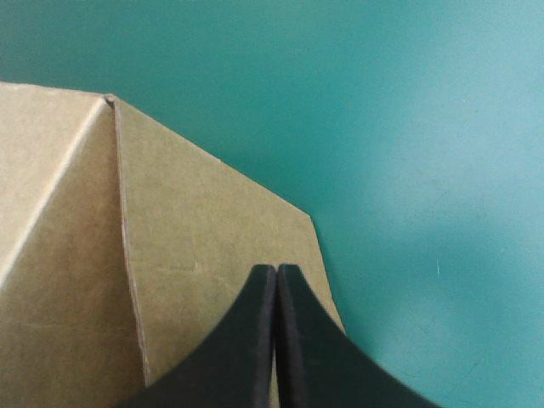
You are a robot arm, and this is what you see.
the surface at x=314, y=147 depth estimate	28.5 centimeters.
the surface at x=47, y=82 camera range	39.1 centimeters.
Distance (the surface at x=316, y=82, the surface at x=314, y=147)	4.5 centimeters.
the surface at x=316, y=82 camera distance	28.8 centimeters.
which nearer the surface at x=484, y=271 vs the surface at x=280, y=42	The surface at x=484, y=271.
